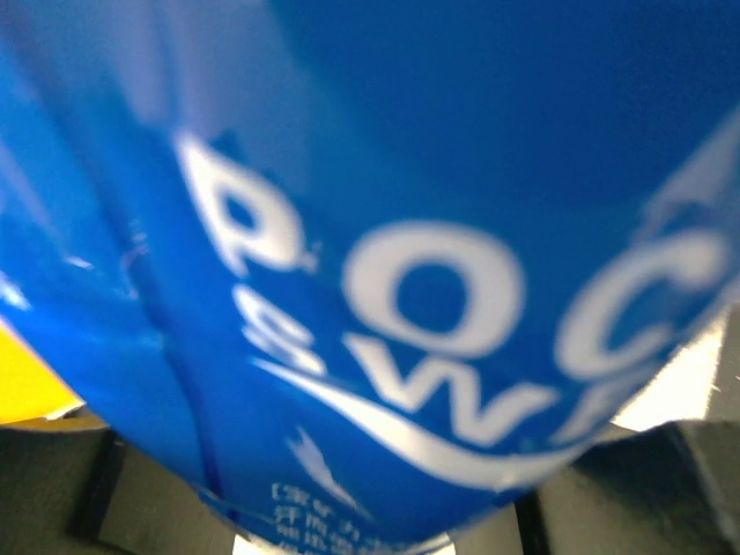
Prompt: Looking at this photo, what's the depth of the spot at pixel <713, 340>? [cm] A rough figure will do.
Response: roughly 21cm

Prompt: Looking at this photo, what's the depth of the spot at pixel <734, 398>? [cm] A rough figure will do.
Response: roughly 21cm

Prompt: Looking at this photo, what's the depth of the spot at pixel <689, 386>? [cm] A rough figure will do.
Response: roughly 22cm

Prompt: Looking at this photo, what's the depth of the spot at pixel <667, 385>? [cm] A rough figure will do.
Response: roughly 22cm

